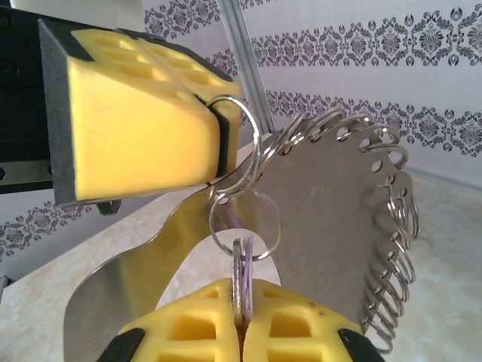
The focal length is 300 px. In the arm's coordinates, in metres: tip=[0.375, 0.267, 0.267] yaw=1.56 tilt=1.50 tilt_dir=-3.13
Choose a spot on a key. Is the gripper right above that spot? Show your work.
Key: pixel (238, 283)
Spot straight below the gripper: (243, 296)
Gap right in the picture ≈ 0.004 m
Gap up in the picture ≈ -0.012 m, ignoring height (the point only appears above the landing spot because of the viewpoint)
Picture right, in the arm's axes = (cos(yaw), sin(yaw)) = (cos(1.56), sin(1.56)) = (0.011, 1.000)
Picture up, in the arm's axes = (-sin(yaw), cos(yaw)) = (-1.000, 0.011)
Move = gap right × picture right + gap up × picture up = 0.004 × (0.011, 1.000) + (-0.012) × (-1.000, 0.011) = (0.012, 0.004) m
New position = tip + move = (0.375, 0.267) + (0.012, 0.004) = (0.387, 0.271) m
Distance to move = √(0.012² + 0.004²) = 0.013 m
Lined up (within 0.02 m)? 0.013 < 0.02, so yes
